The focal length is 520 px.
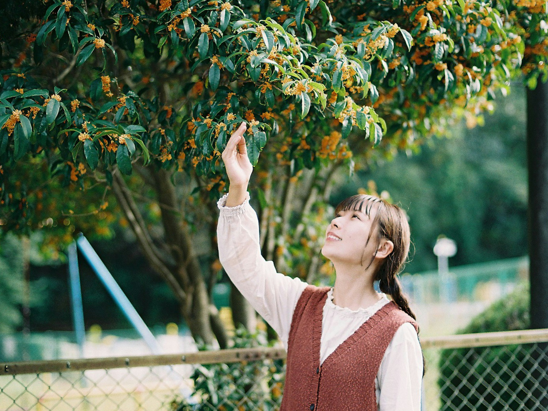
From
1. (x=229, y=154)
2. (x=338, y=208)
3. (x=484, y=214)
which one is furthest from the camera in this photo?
(x=484, y=214)

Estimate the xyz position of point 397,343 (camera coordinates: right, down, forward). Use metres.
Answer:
(0.34, 0.38, 1.42)

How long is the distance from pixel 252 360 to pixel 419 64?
135 centimetres

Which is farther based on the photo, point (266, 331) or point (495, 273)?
point (495, 273)

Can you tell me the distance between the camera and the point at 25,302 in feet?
25.2

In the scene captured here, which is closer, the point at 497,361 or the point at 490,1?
the point at 490,1

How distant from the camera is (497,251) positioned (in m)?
20.7

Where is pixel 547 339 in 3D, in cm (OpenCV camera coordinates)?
(124, 61, 238)

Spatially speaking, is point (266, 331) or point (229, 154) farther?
point (266, 331)

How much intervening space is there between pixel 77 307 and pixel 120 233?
758 centimetres

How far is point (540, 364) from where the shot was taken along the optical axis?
8.95 ft

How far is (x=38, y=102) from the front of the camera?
1576mm

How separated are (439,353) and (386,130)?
3347 mm

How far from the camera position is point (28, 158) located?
2.84 metres

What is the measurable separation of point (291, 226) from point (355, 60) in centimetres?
271

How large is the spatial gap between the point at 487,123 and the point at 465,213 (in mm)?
3400

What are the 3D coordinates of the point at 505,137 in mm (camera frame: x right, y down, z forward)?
(8781, -2563, 19791)

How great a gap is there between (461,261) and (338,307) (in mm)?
20810

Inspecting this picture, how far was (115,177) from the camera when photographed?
2737 millimetres

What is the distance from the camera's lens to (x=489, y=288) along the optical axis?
572 inches

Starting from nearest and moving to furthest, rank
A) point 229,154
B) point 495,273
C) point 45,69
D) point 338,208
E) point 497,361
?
point 229,154
point 338,208
point 45,69
point 497,361
point 495,273

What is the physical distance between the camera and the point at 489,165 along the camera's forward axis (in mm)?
19327

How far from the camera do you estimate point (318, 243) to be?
354 centimetres
